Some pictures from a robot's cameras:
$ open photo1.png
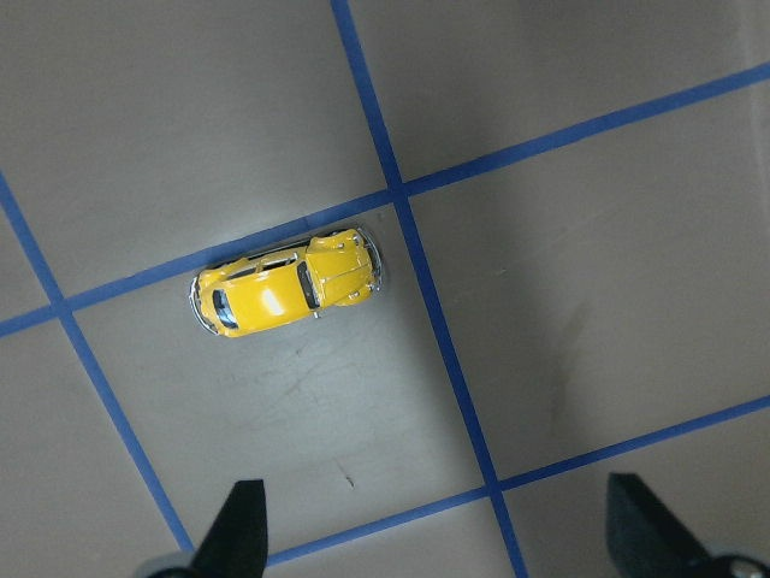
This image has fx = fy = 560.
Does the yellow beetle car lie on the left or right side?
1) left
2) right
1) left
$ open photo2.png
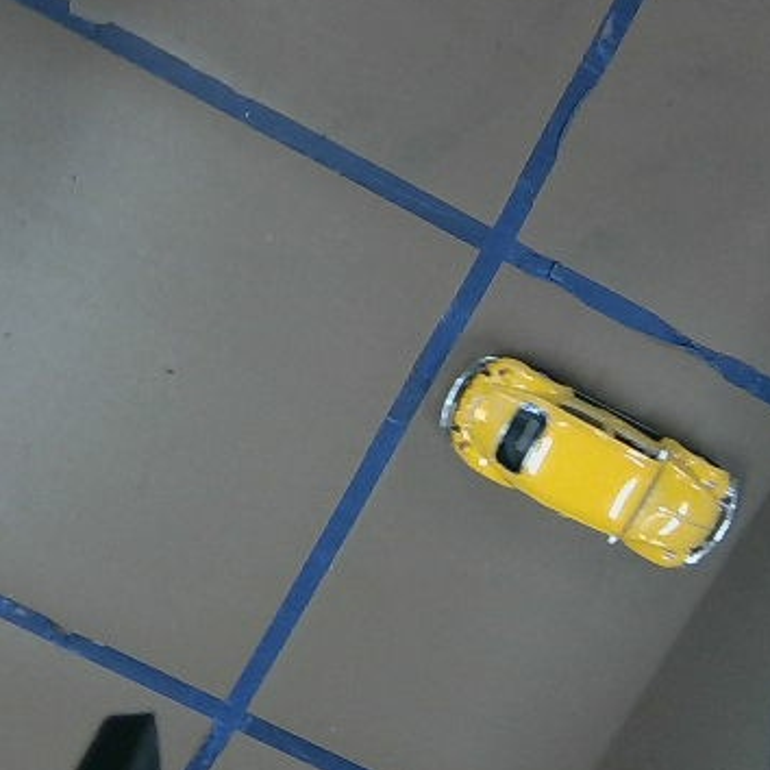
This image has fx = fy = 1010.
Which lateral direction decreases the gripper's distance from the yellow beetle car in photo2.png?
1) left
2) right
2) right
